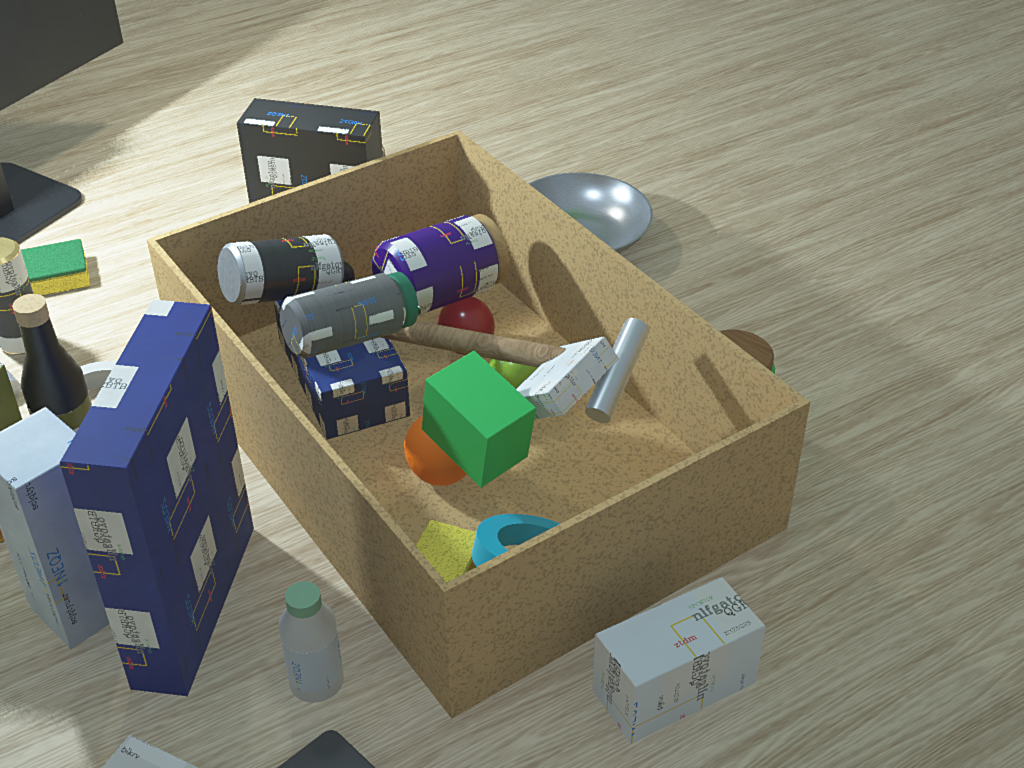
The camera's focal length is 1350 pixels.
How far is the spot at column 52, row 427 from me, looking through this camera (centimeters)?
around 117 centimeters

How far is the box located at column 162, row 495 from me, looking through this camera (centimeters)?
around 110 centimeters

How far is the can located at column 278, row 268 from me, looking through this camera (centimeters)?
around 143 centimeters

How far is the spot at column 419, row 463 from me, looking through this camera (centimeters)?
around 137 centimeters

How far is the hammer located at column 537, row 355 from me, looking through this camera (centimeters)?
around 137 centimeters

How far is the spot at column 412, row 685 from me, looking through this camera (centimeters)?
around 122 centimeters

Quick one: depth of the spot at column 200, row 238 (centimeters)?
around 149 centimeters

